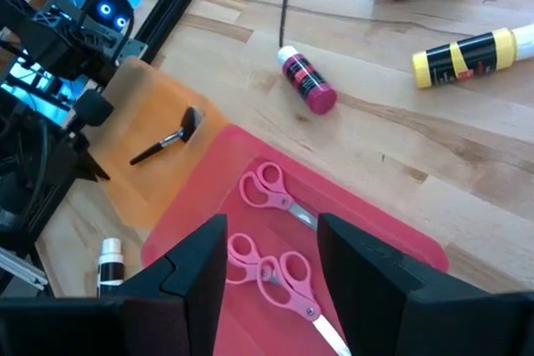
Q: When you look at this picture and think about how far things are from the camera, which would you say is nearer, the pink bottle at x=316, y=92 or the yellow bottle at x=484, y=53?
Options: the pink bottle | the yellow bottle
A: the yellow bottle
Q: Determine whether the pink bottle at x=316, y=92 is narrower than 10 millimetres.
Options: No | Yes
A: No
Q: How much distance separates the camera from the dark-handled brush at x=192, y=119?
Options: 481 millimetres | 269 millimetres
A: 481 millimetres
